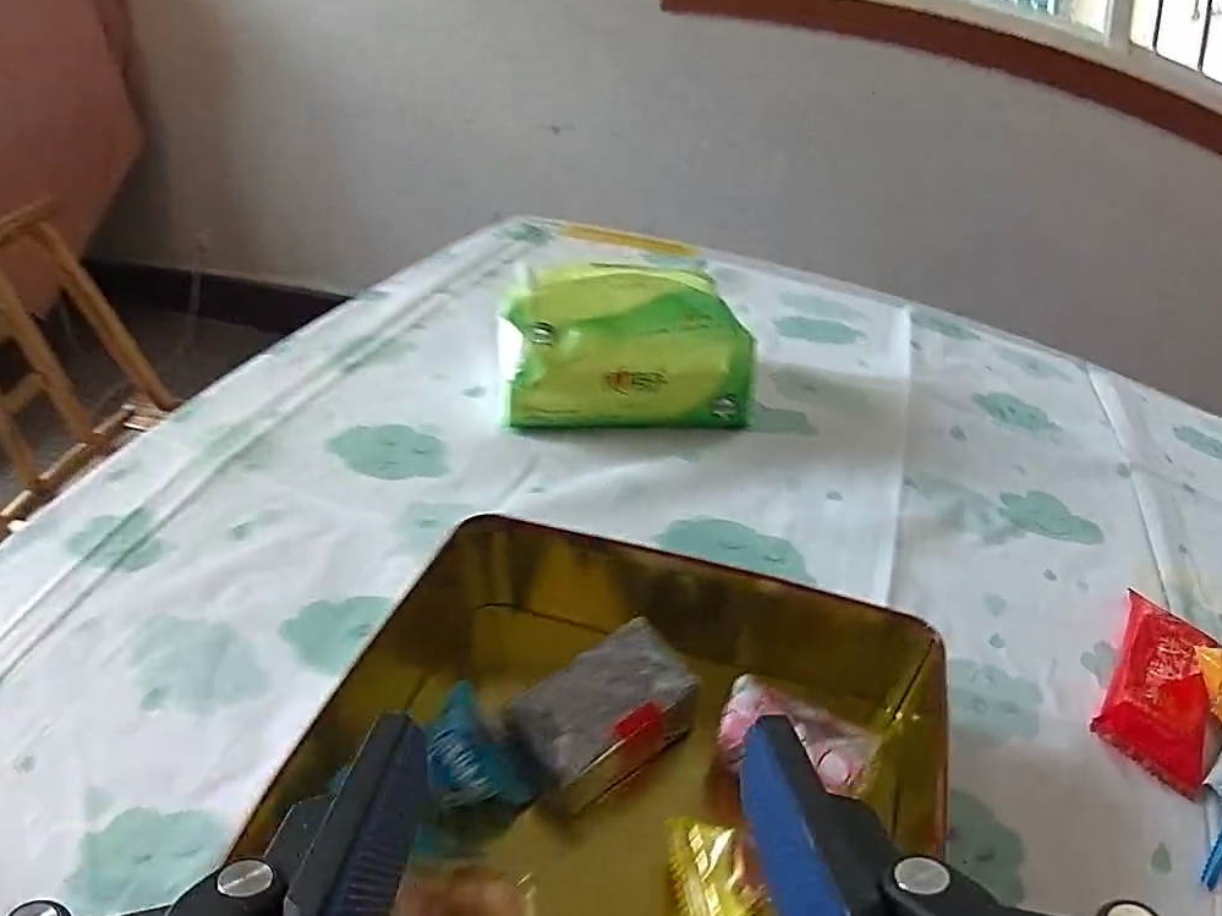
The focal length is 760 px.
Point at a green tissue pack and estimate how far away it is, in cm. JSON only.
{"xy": [629, 346], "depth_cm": 38.6}
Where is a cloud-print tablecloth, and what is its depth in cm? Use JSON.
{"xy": [103, 591], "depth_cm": 30.2}
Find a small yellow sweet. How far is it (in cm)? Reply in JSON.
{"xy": [714, 872], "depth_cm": 20.1}
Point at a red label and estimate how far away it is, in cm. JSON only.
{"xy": [640, 729], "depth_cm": 23.2}
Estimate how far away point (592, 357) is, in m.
0.39
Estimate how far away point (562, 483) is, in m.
0.37
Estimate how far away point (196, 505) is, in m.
0.35
